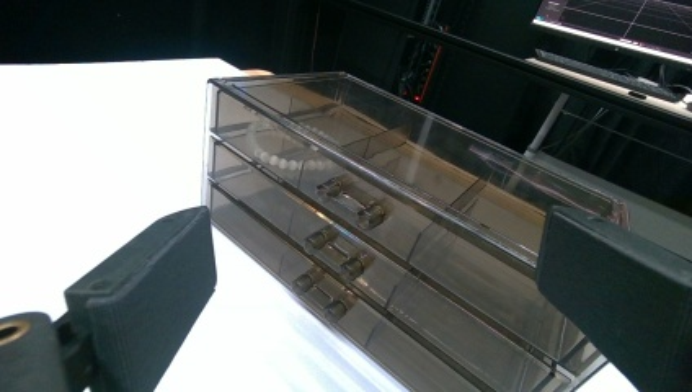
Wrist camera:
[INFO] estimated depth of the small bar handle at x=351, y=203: 17.7 cm
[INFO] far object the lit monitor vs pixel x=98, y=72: the lit monitor
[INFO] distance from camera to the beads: 20.1 cm
